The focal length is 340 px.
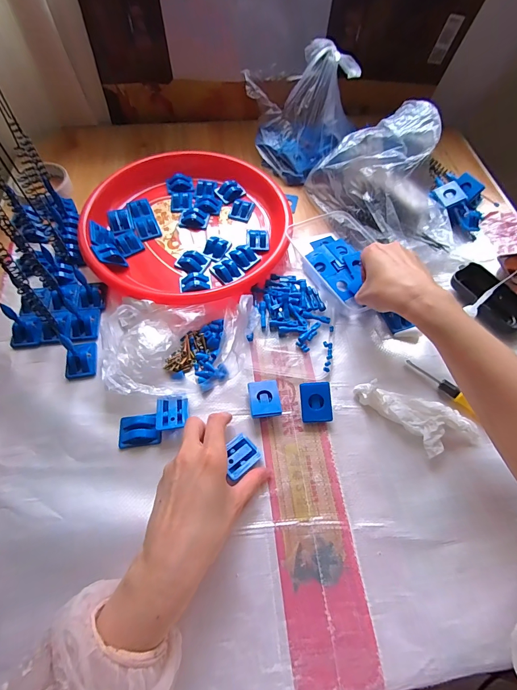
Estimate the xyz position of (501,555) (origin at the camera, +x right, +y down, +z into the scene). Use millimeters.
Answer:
(236, 204, 326)

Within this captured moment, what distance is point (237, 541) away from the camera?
0.321 meters

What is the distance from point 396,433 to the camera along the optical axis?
0.381m

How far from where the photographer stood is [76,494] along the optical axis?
338 mm

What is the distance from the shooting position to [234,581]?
12.06 inches

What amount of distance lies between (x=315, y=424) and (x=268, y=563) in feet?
0.470

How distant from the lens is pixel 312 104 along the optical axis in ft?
1.717

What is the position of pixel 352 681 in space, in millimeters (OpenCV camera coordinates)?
(78, 280, 280)

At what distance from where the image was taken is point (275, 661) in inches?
11.11

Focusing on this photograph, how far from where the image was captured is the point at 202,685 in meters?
0.270

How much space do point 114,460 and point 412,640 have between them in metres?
0.322

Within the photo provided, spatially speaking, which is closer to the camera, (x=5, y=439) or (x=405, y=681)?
(x=405, y=681)

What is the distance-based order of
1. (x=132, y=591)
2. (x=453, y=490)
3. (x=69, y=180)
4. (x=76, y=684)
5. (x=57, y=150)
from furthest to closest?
1. (x=57, y=150)
2. (x=69, y=180)
3. (x=453, y=490)
4. (x=132, y=591)
5. (x=76, y=684)

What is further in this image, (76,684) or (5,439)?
(5,439)

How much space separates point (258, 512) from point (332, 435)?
0.376 feet

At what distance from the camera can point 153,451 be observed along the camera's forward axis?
0.363m

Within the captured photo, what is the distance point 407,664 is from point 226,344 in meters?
0.344

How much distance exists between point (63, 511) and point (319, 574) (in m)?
0.253

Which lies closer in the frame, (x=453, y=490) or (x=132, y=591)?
(x=132, y=591)

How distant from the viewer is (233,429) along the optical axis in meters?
0.377

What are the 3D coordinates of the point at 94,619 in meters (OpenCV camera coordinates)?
(-0.119, 0.198, 0.243)

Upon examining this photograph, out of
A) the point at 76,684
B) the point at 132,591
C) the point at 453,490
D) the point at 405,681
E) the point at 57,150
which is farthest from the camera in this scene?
the point at 57,150
